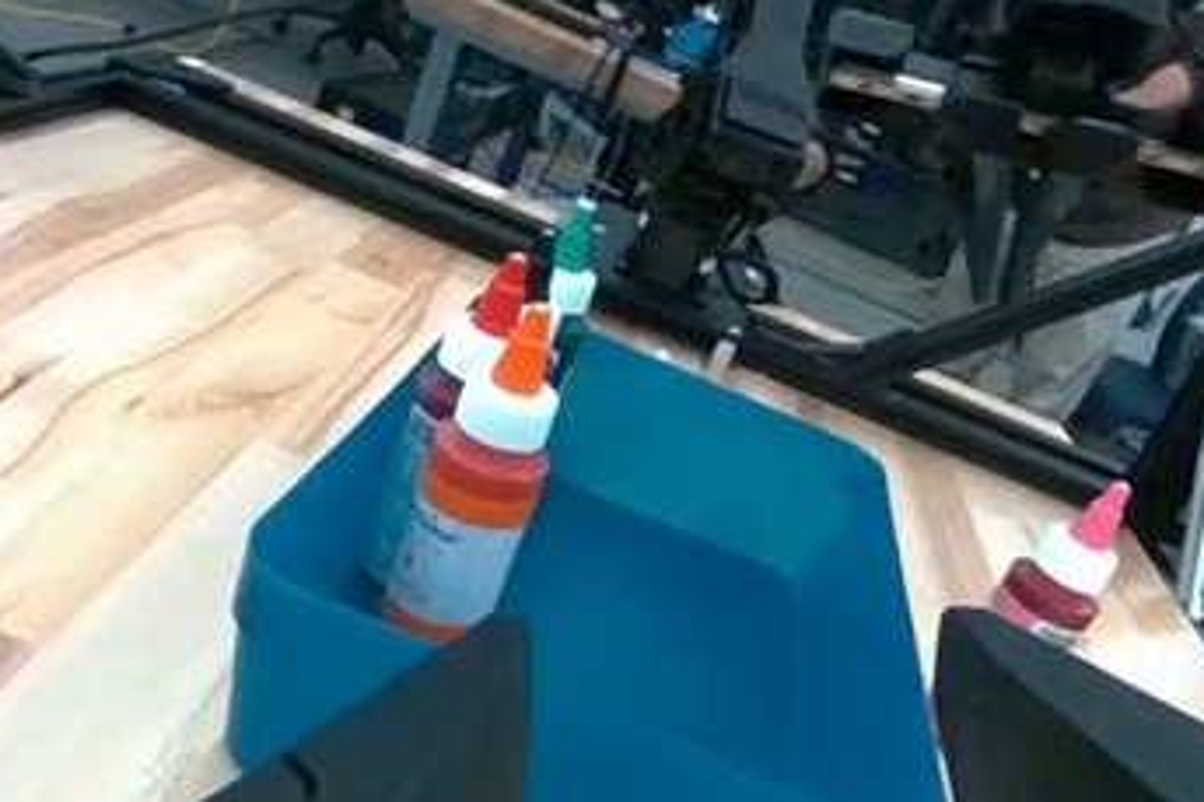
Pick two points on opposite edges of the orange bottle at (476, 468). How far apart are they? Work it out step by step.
Actual span ≈ 3.3 cm
Edge pixels: (432, 451), (539, 494)
Apparent span = √((539 - 432)² + (494 - 451)²) = 115 px
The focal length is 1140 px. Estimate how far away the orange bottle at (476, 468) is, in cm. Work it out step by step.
Distance from the camera = focal length · actual span / apparent span = 1140 · 3.3 / 115 = 32.7 cm
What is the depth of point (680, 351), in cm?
72.5
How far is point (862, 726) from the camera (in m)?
0.356
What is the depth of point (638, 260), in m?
0.741
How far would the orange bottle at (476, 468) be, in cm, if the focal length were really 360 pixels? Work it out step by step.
Distance from the camera = focal length · actual span / apparent span = 360 · 3.3 / 115 = 10.3 cm
